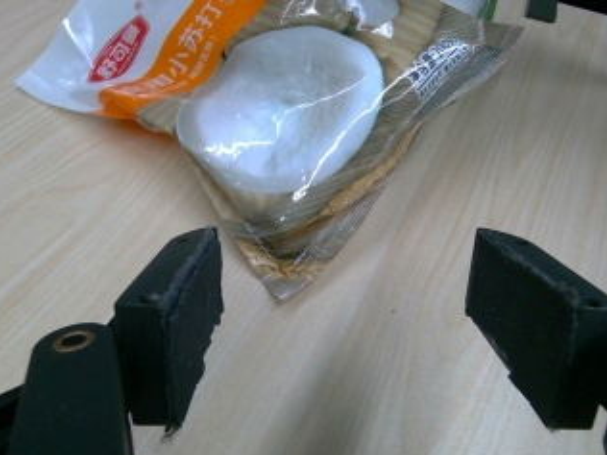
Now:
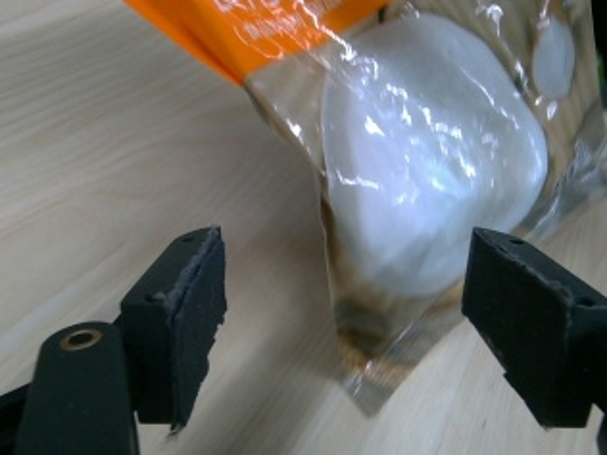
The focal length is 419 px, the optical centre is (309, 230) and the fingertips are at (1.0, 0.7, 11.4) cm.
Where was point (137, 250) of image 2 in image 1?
[84, 225]
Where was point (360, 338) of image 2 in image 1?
[267, 244]
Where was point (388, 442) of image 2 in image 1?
[305, 332]
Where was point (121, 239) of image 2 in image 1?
[71, 220]
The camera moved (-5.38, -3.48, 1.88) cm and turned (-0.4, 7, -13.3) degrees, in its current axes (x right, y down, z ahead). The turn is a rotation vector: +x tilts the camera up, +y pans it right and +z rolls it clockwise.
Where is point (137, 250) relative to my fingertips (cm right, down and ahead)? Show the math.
In image 1: (84, 225)
Lens distortion: small
Without the rotation = (84, 225) rotated by (0.4, -7, 13.3) degrees = (22, 160)
Parallax in x = 22 - 137 = -115 px
Pixels from centre = 22 - 309 = -287 px
Depth = (focal length * move right - pixels from centre * move ahead) / parallax = (419 * (-5.38) - (-287) * 1.88) / (-115) = (-2254.22 - (-539.56)) / (-115) = -1714.66 / (-115) = 14.9 cm
Right of the camera = (x - centre x) * depth / focal length = (137 - 309) * 14.9 / 419 = -6.1 cm
Down from the camera = (y - centre y) * depth / focal length = (250 - 230) * 14.9 / 419 = 0.7 cm
Offset = (right, down, depth) - fingertips = (-6.1, 0.7, 14.9) - (1.0, 0.7, 11.4) = (-7.1, 0.0, 3.5) cm
If I closed now, would that point be between the fingertips? no
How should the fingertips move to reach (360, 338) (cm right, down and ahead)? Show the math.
In image 1: (267, 244)
Lens distortion: small
Without the rotation = (267, 244) rotated by (0.4, -7, 13.3) degrees = (213, 225)
Parallax in x = 213 - 360 = -147 px
Pixels from centre = 213 - 309 = -96 px
Depth = (focal length * move right - pixels from centre * move ahead) / parallax = (419 * (-5.38) - (-96) * 1.88) / (-147) = (-2254.22 - (-180.48)) / (-147) = -2073.74 / (-147) = 14.1 cm
Right of the camera = (x - centre x) * depth / focal length = (360 - 309) * 14.1 / 419 = 1.7 cm
Down from the camera = (y - centre y) * depth / focal length = (338 - 230) * 14.1 / 419 = 3.6 cm
Offset = (right, down, depth) - fingertips = (1.7, 3.6, 14.1) - (1.0, 0.7, 11.4) = (0.7, 2.9, 2.7) cm
If I closed now, would that point be between the fingertips? no
